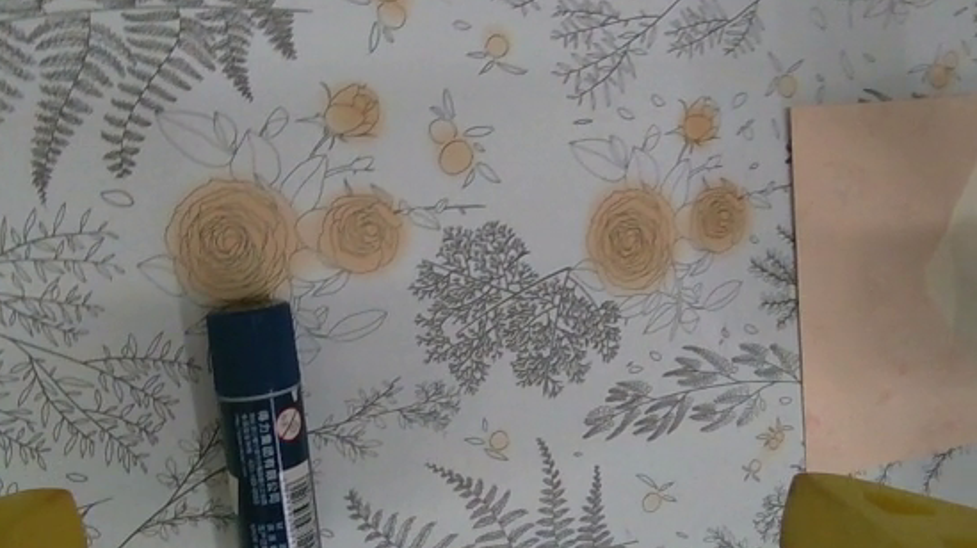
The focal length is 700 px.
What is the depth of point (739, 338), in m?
0.283
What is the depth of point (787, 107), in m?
0.286
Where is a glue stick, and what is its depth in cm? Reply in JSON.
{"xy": [255, 363], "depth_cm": 19.8}
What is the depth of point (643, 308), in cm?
26.7
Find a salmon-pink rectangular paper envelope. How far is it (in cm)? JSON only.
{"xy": [883, 171], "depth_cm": 29.3}
